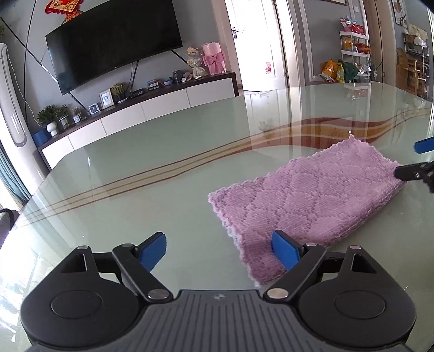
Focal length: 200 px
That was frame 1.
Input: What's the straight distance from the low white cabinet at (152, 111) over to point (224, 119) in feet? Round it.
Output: The distance is about 4 ft.
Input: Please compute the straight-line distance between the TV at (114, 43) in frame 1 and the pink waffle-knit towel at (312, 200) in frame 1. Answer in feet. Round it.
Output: It comes to 6 ft.
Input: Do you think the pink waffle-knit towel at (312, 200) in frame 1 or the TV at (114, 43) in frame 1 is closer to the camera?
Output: Closer: the pink waffle-knit towel
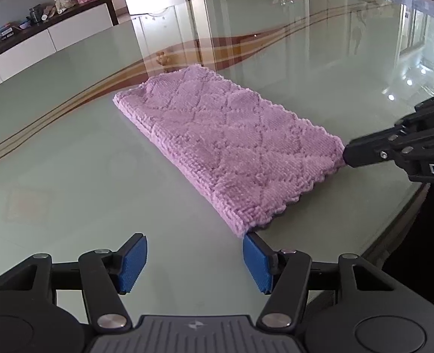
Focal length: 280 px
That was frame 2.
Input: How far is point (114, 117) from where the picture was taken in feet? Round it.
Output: That's 1 ft.
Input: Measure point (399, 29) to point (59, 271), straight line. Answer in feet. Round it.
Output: It's about 2 ft.
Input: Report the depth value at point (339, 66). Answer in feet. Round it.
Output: It's about 1 ft away.
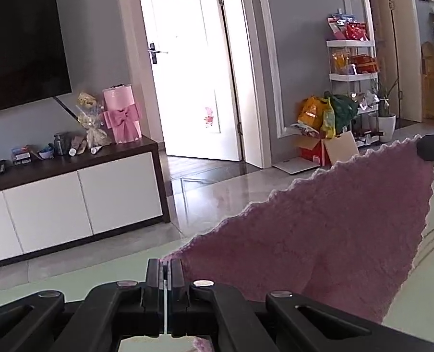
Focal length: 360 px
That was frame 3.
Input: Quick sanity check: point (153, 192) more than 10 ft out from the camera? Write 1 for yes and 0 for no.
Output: 0
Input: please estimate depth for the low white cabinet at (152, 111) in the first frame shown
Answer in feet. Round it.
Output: 5 ft from the camera.
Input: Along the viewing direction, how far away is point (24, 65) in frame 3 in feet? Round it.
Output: About 5 ft from the camera.
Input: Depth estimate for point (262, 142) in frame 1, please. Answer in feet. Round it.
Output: Looks like 1 ft.
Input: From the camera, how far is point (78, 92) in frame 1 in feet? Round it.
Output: That's 5 ft.
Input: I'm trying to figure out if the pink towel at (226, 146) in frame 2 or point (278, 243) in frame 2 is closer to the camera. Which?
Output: It's point (278, 243) in frame 2.
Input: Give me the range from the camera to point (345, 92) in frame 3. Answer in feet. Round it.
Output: I'd estimate 9 ft.
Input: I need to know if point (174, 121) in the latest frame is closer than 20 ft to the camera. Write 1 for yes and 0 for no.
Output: 1
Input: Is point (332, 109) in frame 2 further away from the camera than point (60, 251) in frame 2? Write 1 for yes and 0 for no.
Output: 1
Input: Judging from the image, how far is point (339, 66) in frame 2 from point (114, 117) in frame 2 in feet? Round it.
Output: My estimate is 1 ft.
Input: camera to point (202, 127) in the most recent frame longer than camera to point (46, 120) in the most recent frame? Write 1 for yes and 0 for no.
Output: 1
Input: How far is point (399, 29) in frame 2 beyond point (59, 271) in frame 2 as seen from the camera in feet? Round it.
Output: Around 1 ft, I think.
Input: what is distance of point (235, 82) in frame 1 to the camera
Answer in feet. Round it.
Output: 5 ft, roughly.
